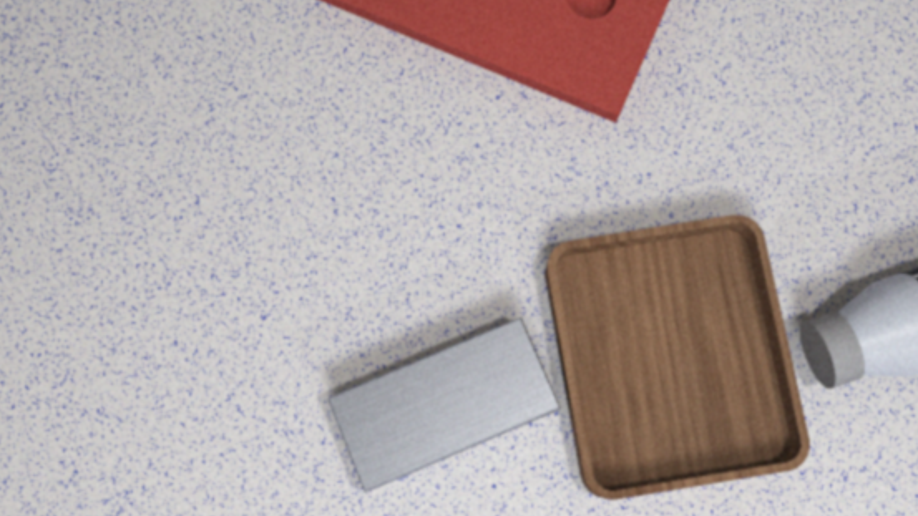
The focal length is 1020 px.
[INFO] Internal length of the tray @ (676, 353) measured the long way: 10.4cm
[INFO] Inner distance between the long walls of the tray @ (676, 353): 8.8cm
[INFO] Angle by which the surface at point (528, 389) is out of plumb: 90 degrees
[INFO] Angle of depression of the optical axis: 78 degrees
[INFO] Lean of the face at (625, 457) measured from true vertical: 90 degrees
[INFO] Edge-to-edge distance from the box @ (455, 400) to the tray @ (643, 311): 0.5cm
